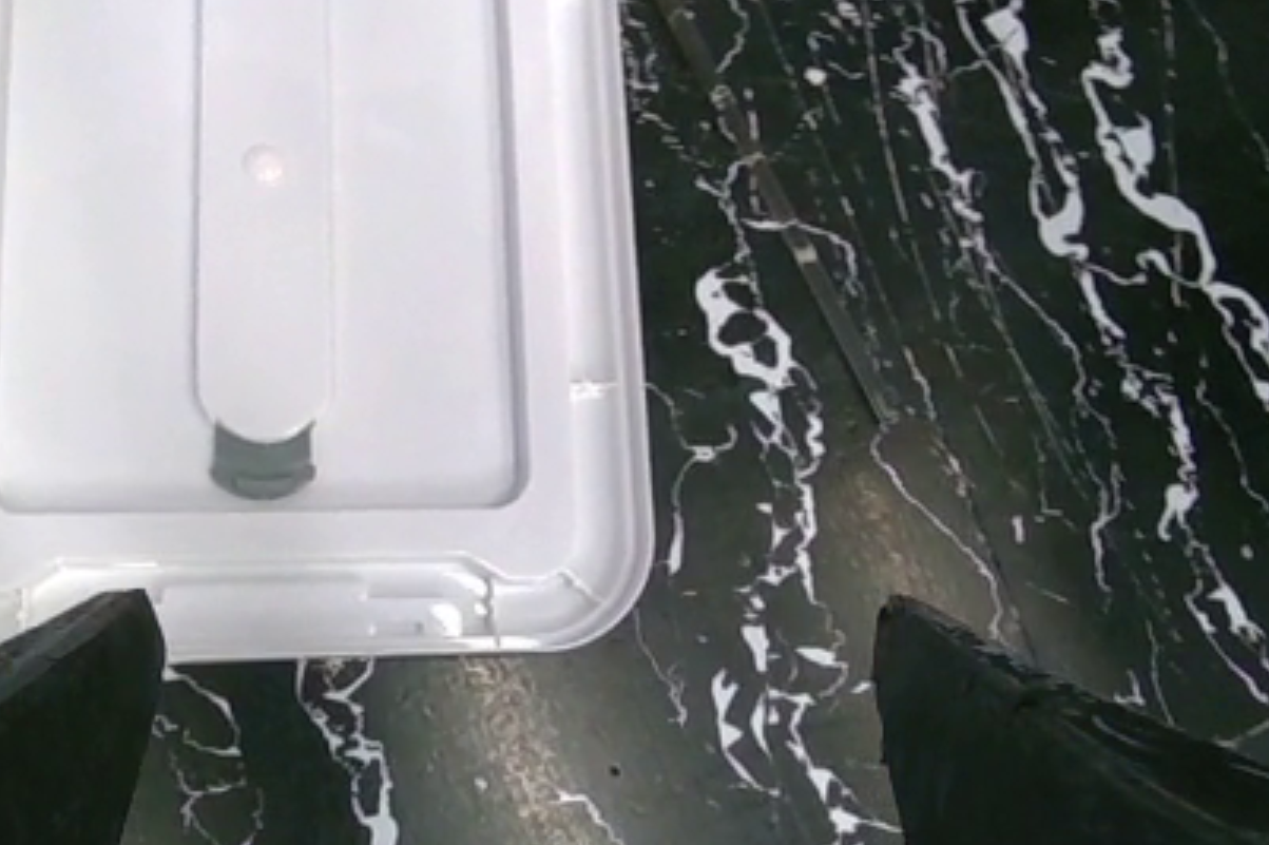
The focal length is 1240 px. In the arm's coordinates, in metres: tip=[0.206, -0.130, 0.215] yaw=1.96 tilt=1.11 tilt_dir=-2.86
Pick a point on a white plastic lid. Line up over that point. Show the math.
White plastic lid: at (242, 321)
Going straight down, the gripper lands at: (365, 693)
Error right in the picture: about -0.040 m
Error up in the picture: about 0.105 m
Picture right, in the arm's axes = (cos(yaw), sin(yaw)) = (cos(1.96), sin(1.96)) = (-0.379, 0.925)
Picture up, in the arm's axes = (-sin(yaw), cos(yaw)) = (-0.925, -0.379)
Move = error right * picture right + error up * picture up = -0.040 * (-0.379, 0.925) + 0.105 * (-0.925, -0.379) = (-0.082, -0.077) m
Target = tip + move = (0.206, -0.130) + (-0.082, -0.077) = (0.124, -0.207) m
Length of the move = sqrt((-0.082)^2 + (-0.077)^2) = 0.112 m
Lined up to begin with (within 0.02 m)? 0.112 >= 0.02, so no
